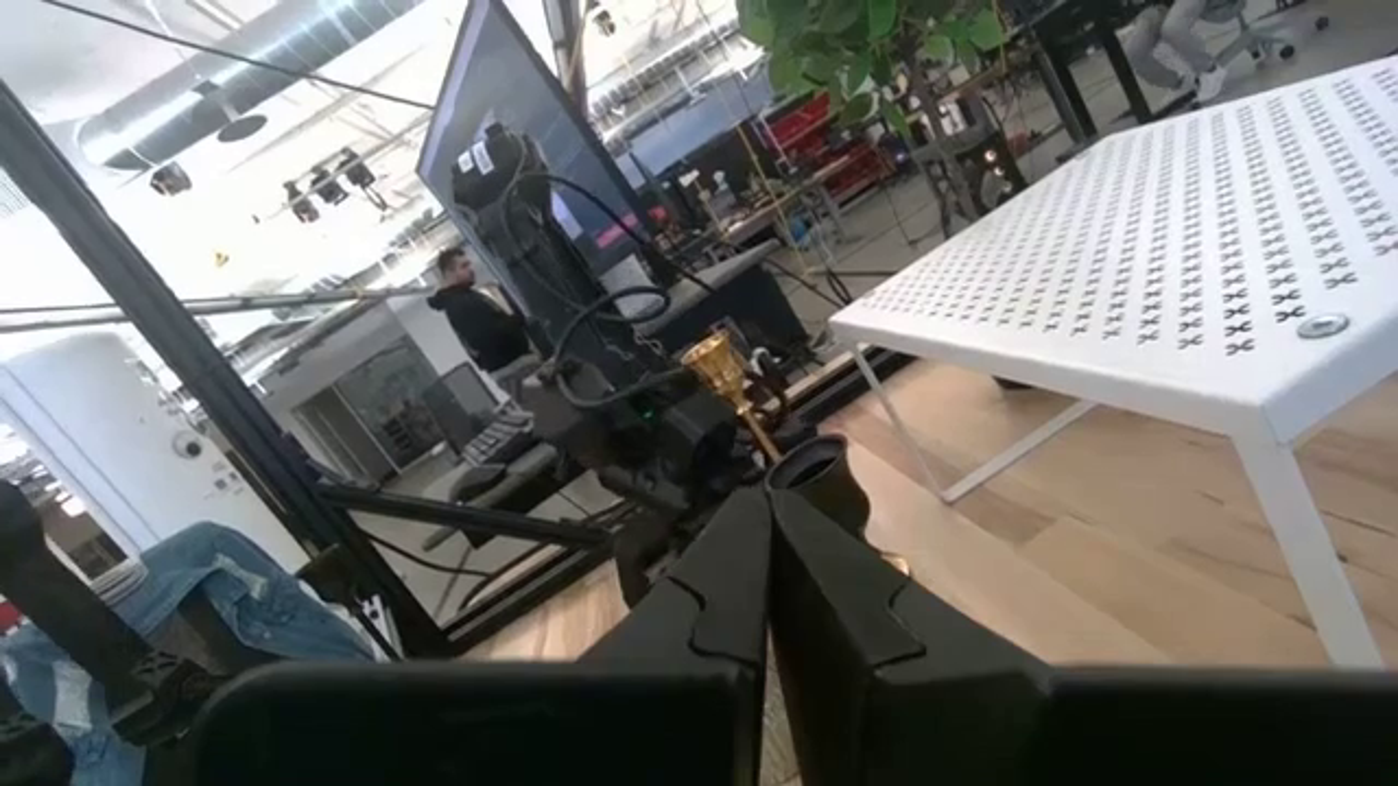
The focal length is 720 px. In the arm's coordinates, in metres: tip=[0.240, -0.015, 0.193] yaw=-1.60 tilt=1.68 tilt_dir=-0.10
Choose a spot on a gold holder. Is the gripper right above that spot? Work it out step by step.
Gold holder: at (711, 359)
Spot straight below the gripper: below the picture
Offset right in the picture ≈ -0.024 m
Offset up in the picture ≈ 0.379 m
Picture right, in the arm's axes = (cos(yaw), sin(yaw)) = (cos(-1.60), sin(-1.60)) = (-0.029, -1.000)
Picture up, in the arm's axes = (-sin(yaw), cos(yaw)) = (1.000, -0.029)
Move = offset right × picture right + offset up × picture up = -0.024 × (-0.029, -1.000) + 0.379 × (1.000, -0.029) = (0.380, 0.013) m
New position = tip + move = (0.240, -0.015) + (0.380, 0.013) = (0.620, -0.002) m
Distance to move = √(0.380² + 0.013²) = 0.380 m
Lined up (within 0.02 m)? 0.380 ≥ 0.02, so no
